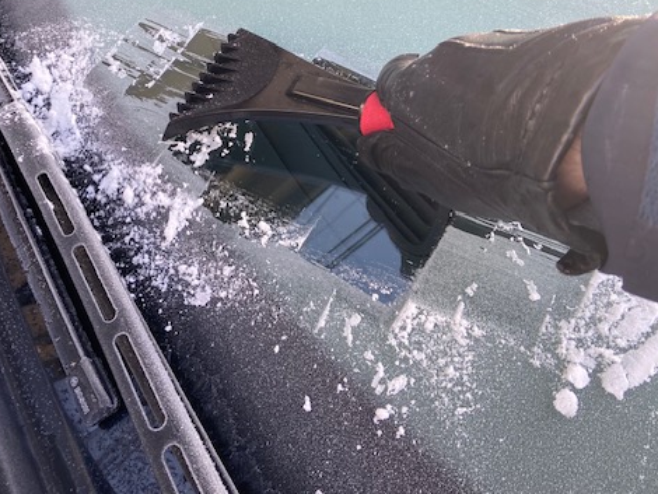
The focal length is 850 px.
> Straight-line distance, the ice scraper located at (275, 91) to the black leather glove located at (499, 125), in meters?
0.20 meters.
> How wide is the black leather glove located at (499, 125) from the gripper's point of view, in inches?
5 inches.
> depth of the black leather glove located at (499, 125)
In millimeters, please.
476 millimeters.
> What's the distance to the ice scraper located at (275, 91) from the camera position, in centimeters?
64 centimeters.
